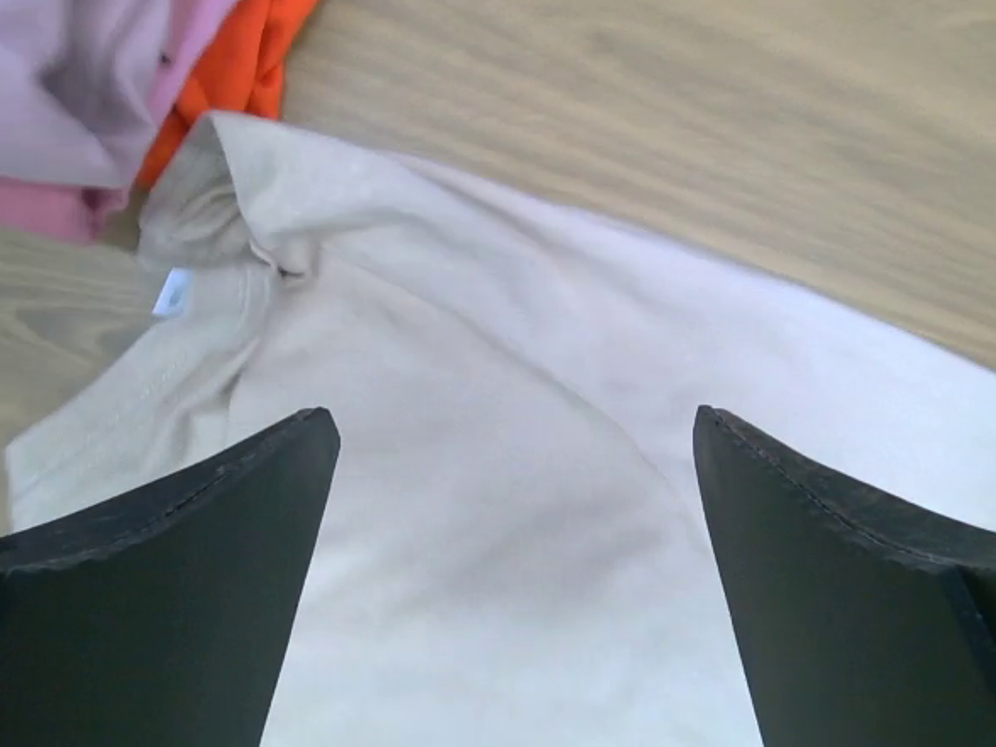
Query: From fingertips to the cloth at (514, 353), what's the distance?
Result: 11.9 cm
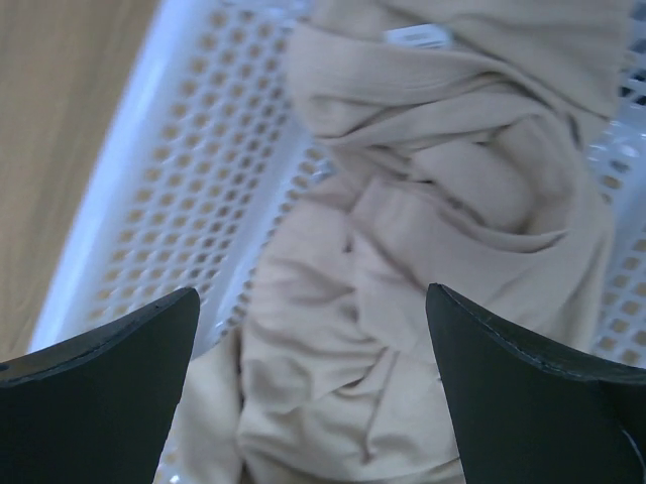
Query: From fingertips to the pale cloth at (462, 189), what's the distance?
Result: 10.1 cm
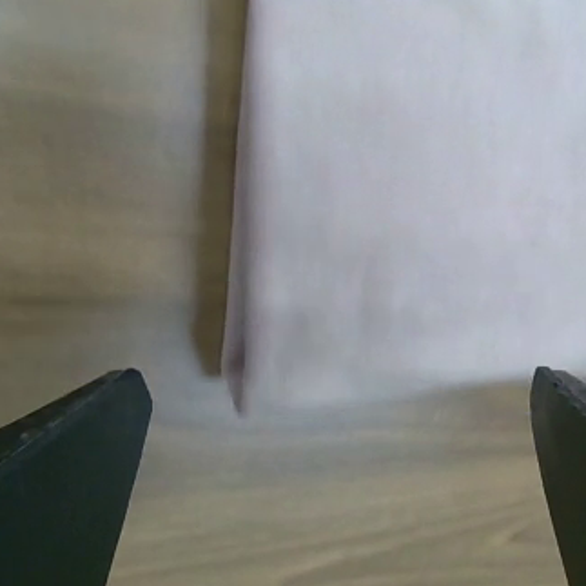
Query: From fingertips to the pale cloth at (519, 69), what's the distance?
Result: 13.7 cm
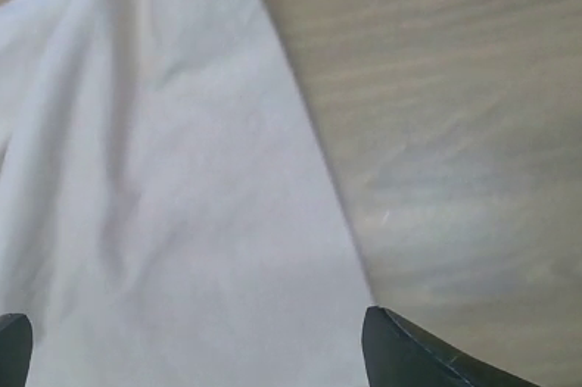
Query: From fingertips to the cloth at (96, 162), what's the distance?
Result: 19.6 cm
